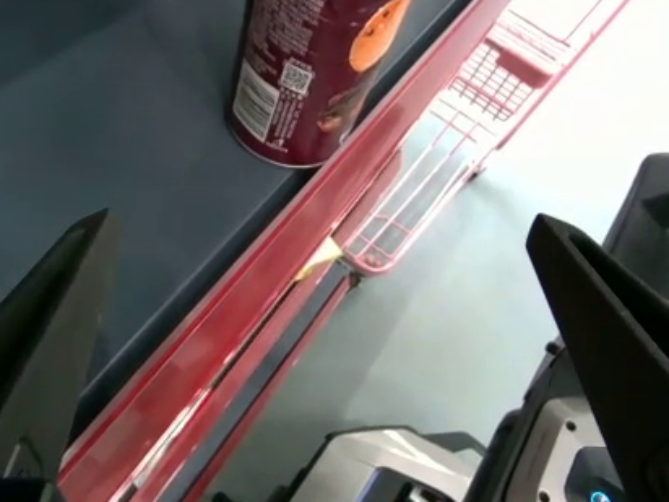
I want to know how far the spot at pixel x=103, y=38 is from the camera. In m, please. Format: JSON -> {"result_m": 0.282}
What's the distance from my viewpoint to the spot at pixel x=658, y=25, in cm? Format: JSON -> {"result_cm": 199.2}
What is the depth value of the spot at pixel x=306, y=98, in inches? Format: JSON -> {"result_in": 9.3}
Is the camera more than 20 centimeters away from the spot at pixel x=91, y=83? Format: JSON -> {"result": true}
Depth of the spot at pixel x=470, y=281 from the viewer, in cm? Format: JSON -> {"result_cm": 149.4}
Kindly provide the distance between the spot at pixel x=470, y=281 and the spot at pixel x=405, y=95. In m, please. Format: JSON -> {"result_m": 1.213}
